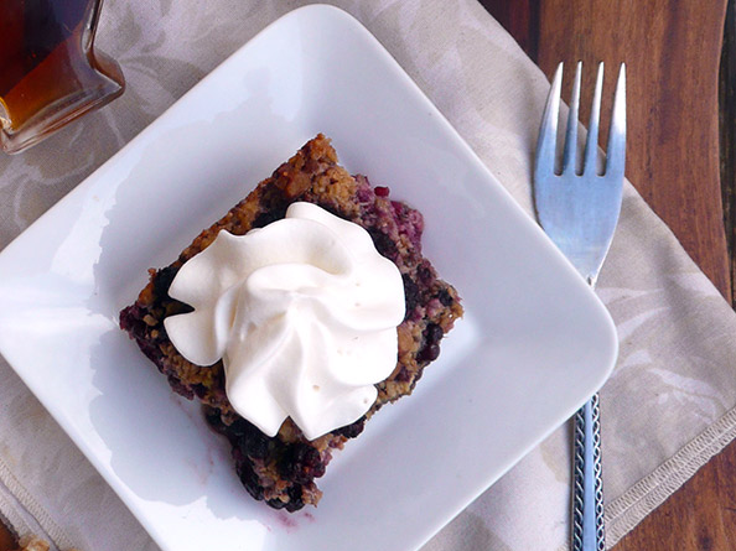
What would you say the width of the white square plate is? Answer: 13.9 cm
Say the depth of the silver fork. Answer: 38.9 cm
